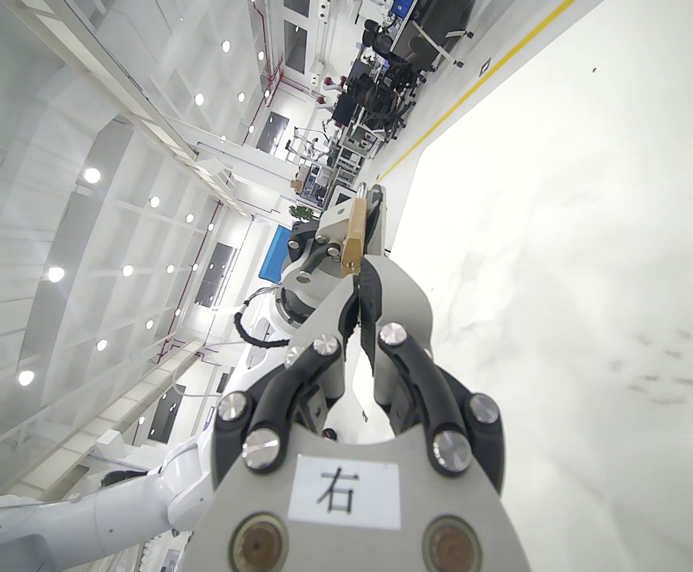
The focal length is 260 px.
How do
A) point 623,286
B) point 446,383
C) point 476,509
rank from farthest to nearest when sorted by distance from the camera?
point 623,286, point 446,383, point 476,509

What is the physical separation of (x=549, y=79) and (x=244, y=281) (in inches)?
252.48

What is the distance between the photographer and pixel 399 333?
84mm

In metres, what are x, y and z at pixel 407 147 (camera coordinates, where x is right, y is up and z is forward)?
(0.796, 1.652, 3.435)

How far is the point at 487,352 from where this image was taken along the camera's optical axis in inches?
10.09

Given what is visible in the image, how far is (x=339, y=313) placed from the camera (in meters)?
0.101

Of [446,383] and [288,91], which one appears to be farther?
[288,91]

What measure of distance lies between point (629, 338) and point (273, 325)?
11.50 inches

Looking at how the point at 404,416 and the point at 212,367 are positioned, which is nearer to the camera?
the point at 404,416

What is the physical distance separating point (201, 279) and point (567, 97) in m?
6.733

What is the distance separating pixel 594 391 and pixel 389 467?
0.189 m

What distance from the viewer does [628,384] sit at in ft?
0.465

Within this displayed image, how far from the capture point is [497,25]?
2.069 meters

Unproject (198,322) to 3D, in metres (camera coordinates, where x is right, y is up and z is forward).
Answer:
(-3.526, -1.215, 5.941)

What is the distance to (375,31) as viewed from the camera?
3.448 metres

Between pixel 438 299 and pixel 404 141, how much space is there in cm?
393.7

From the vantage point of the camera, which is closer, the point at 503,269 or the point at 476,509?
the point at 476,509

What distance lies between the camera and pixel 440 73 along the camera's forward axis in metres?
3.194

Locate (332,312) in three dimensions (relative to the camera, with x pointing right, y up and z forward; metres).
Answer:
(-0.006, -0.016, 0.102)

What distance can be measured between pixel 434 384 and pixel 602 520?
17.9cm

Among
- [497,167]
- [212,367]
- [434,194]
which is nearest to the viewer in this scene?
[497,167]

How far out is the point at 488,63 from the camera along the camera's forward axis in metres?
2.013

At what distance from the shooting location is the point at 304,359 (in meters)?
0.081
